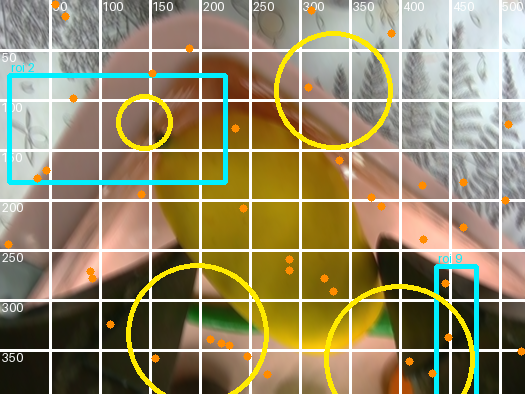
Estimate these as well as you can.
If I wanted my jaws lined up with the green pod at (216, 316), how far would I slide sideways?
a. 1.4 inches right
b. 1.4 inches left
b.
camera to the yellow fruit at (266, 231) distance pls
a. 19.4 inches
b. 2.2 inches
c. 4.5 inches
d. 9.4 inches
c.
